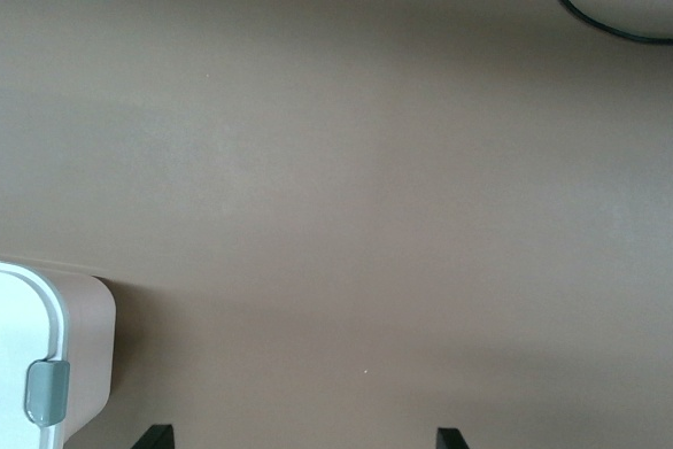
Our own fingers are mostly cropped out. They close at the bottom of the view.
Quick one: depth of the lid?
=> 0.440 meters
Which way should I jog the tool to line it up with the lid, left or right?
=> Left
